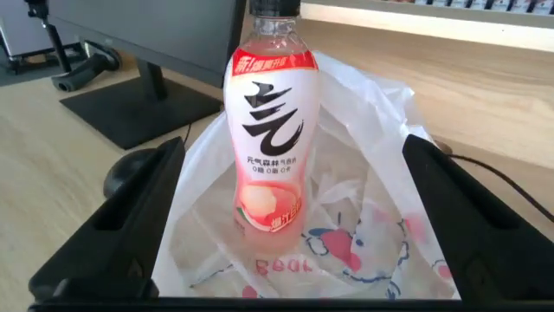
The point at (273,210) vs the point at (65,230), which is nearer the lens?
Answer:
the point at (273,210)
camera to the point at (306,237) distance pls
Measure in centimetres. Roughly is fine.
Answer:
26 cm
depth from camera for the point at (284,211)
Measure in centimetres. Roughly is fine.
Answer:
22 cm
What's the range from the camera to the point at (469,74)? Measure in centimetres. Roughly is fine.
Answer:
37 cm
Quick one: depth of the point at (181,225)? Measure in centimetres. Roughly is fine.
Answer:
24 cm
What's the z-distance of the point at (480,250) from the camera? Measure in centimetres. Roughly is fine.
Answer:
8 cm
